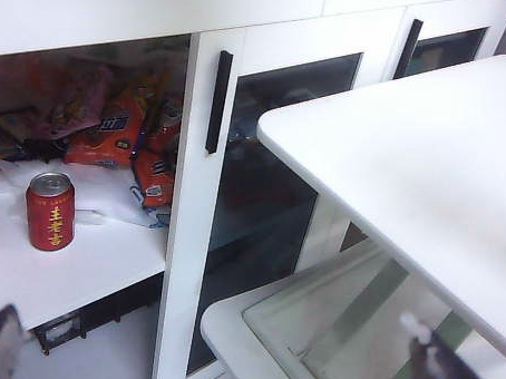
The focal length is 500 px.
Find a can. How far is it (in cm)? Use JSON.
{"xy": [50, 211], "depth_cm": 73.8}
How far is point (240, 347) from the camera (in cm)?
80.4
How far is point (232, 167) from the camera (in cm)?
78.0
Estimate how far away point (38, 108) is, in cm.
101.1
